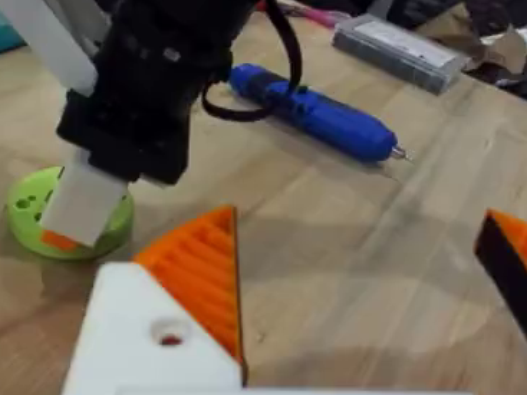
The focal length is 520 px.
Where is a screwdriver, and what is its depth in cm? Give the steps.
Location: (330, 121)
Opposite edges: (312, 133), (330, 97)
Apparent span = √((330 − 312)² + (133 − 97)²) = 40 px
Physical span ≈ 4.3 cm
Depth = focal length × physical span ÷ apparent span = 520 × 4.3 ÷ 40 = 55.9 cm
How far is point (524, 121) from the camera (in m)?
0.77
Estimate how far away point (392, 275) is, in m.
0.43
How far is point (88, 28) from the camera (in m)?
0.28
